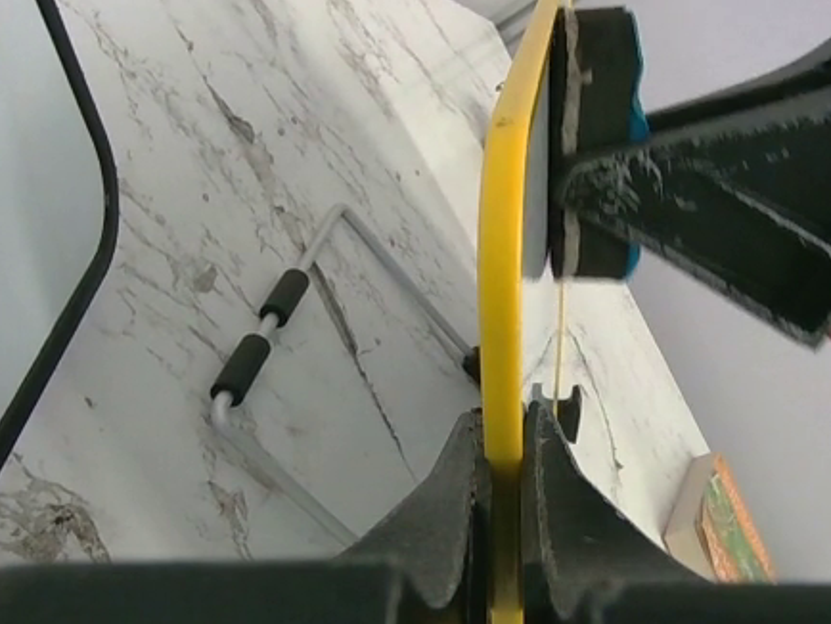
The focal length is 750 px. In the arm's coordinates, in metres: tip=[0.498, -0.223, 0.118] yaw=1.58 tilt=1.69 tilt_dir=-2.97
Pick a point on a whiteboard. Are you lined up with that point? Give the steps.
Whiteboard: at (2, 167)
Going straight down, the gripper lands at: (169, 599)
Offset right in the picture ≈ -0.094 m
Offset up in the picture ≈ 0.080 m
Picture right, in the arm's axes = (cos(yaw), sin(yaw)) = (cos(1.58), sin(1.58)) = (-0.009, 1.000)
Picture up, in the arm's axes = (-sin(yaw), cos(yaw)) = (-1.000, -0.009)
Move = offset right × picture right + offset up × picture up = -0.094 × (-0.009, 1.000) + 0.080 × (-1.000, -0.009) = (-0.079, -0.095) m
New position = tip + move = (0.498, -0.223) + (-0.079, -0.095) = (0.419, -0.318) m
Length of the move = √((-0.079)² + (-0.095)²) = 0.124 m
Lined up (within 0.02 m)? 0.124 ≥ 0.02, so no
